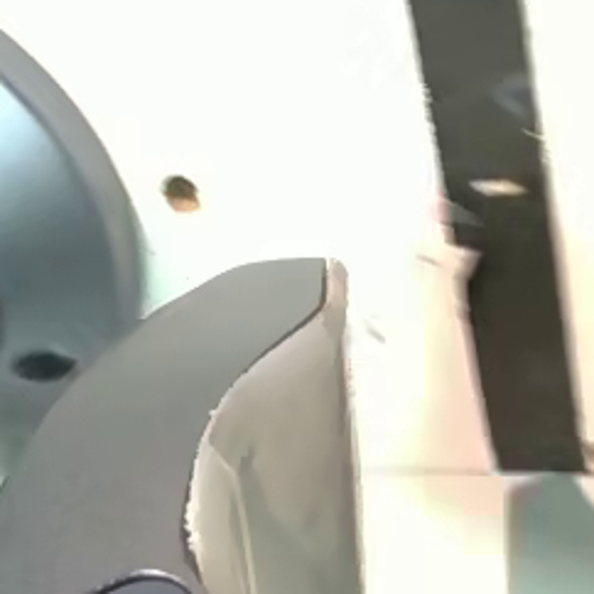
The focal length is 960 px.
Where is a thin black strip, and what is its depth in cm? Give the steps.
Location: (474, 138)
Edge pixels: (435, 127), (537, 109)
Size in pixels = √((537 - 435)² + (127 - 109)²) = 104 px
Actual size ≈ 1.8 cm
Distance = focal length · actual size / size in pixels = 960 · 1.8 / 104 = 16.6 cm
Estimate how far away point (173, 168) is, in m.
0.190
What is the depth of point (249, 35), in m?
0.170
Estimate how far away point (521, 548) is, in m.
0.227
